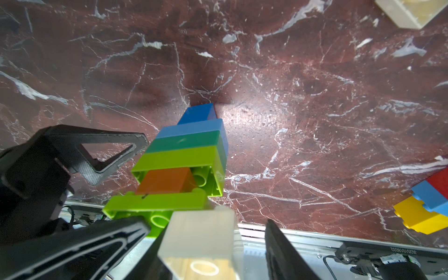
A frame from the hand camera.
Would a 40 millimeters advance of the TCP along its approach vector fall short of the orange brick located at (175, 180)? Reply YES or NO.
NO
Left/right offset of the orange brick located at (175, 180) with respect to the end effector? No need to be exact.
left by 3 centimeters
